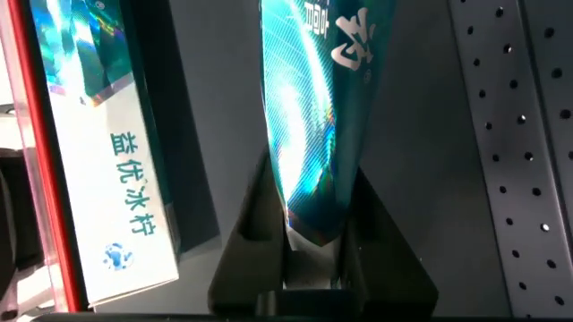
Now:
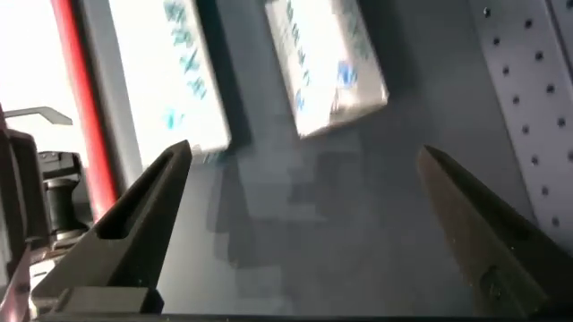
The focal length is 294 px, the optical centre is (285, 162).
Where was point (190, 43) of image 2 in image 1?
[140, 174]
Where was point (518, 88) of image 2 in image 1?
[506, 180]
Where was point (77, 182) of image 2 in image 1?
hidden
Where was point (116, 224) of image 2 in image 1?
on the gripper
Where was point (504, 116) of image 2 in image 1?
[489, 202]
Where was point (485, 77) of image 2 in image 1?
[474, 159]
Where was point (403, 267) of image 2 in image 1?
out of view
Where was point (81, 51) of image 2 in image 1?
[44, 140]
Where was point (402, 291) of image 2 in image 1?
out of view
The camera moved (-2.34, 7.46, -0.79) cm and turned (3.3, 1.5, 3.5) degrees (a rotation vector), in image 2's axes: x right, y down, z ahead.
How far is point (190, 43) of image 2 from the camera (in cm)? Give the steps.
Match in image 1: (140, 174)
Lens distortion: small
With the camera's turn undone = (140, 174) rotated by (-3.3, -1.5, -3.5) degrees = (131, 201)
Parallax in y = 201 - 43 = 158 px
Pixels from centre = 201 - 162 = 39 px
Depth = (focal length × move down - pixels from centre × move ahead) / parallax = (294 × 7.46 - 39 × (-0.79)) / 158 = (2193.24 - (-30.81)) / 158 = 2224.05 / 158 = 14.1 cm
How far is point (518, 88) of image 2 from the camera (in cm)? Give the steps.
Match in image 1: (506, 180)
Lens distortion: small
With the camera's turn undone = (506, 180) rotated by (-3.3, -1.5, -3.5) degrees = (496, 183)
Parallax in y = 183 - 88 = 95 px
Pixels from centre = 183 - 162 = 21 px
Depth = (focal length × move down - pixels from centre × move ahead) / parallax = (294 × 7.46 - 21 × (-0.79)) / 95 = (2193.24 - (-16.59)) / 95 = 2209.83 / 95 = 23.3 cm
